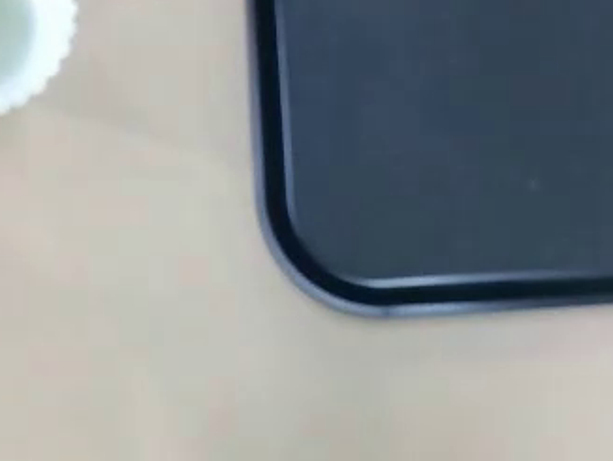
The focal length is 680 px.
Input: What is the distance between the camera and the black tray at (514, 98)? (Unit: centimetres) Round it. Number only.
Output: 33
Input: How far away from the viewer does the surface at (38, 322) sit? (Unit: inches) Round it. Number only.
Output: 13
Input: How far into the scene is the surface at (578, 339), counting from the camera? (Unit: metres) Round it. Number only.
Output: 0.31
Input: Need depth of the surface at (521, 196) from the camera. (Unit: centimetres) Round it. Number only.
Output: 32
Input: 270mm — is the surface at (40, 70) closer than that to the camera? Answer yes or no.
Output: no
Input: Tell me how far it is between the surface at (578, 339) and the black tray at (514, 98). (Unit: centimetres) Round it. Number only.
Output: 12
